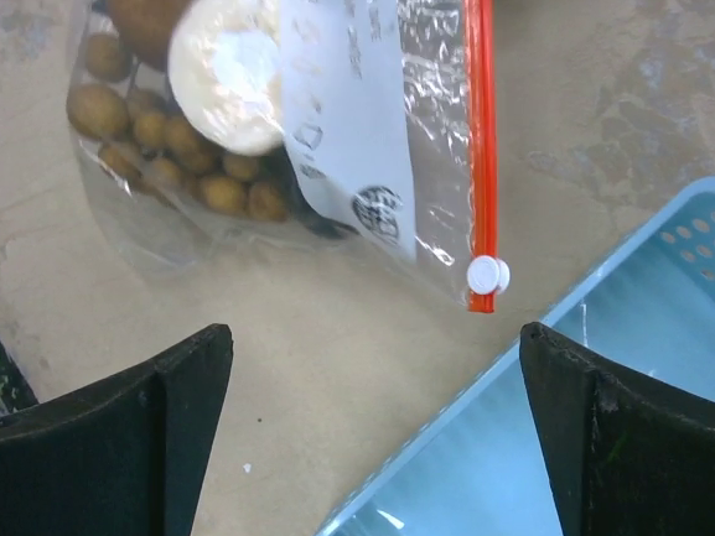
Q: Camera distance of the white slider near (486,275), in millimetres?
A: roughly 196 millimetres
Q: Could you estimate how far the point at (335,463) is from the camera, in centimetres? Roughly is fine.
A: roughly 31 centimetres
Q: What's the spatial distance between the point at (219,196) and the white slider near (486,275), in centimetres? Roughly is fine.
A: roughly 15 centimetres
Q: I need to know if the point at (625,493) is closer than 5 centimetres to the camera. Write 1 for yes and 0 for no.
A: 0
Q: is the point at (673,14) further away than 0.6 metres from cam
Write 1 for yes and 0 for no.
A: 0
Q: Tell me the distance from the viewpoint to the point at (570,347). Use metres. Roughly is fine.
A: roughly 0.11 metres
